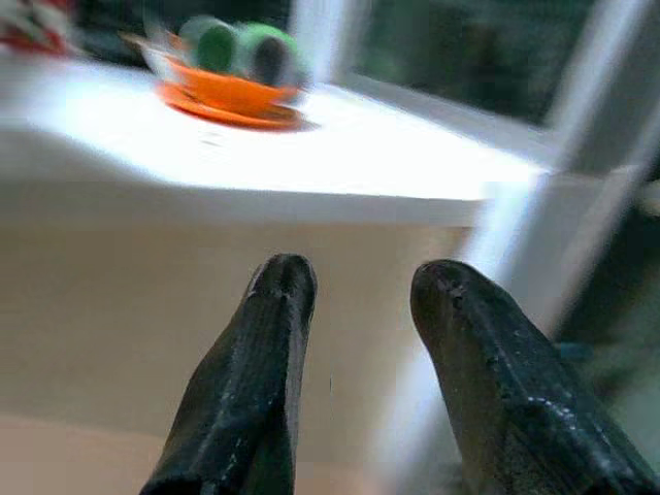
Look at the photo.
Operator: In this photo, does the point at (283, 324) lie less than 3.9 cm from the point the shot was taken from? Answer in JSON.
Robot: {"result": false}
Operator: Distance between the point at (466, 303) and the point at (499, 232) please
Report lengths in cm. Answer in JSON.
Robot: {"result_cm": 42.7}
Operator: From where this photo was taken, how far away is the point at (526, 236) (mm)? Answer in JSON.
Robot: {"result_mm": 455}
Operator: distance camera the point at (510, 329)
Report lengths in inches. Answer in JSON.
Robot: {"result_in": 2.6}
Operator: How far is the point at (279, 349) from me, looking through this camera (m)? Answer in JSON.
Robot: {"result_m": 0.064}
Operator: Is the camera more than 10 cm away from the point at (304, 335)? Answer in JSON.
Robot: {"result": false}
